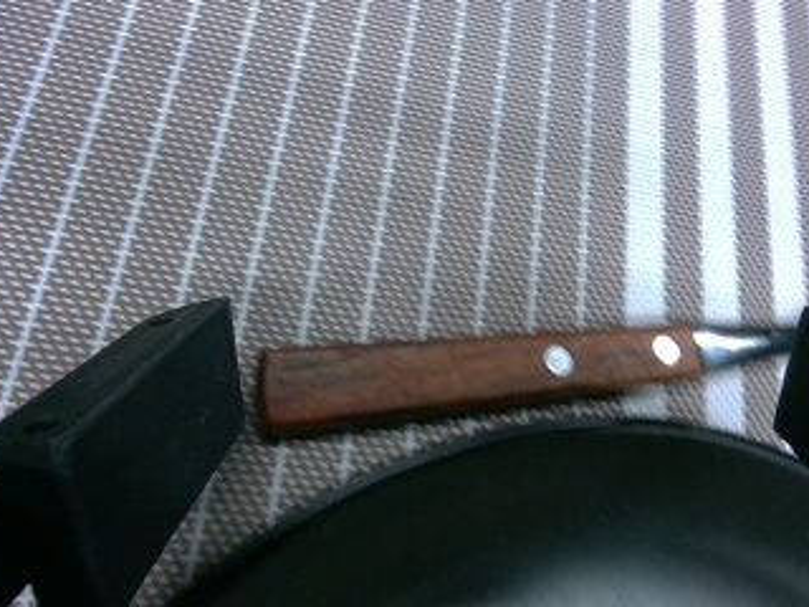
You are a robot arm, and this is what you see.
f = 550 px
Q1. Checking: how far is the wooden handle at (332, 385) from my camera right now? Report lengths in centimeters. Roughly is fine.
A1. About 11 centimeters.

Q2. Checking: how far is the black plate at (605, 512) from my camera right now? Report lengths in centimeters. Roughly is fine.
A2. About 11 centimeters.

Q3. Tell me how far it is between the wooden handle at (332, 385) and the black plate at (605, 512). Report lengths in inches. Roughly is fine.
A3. About 2 inches.

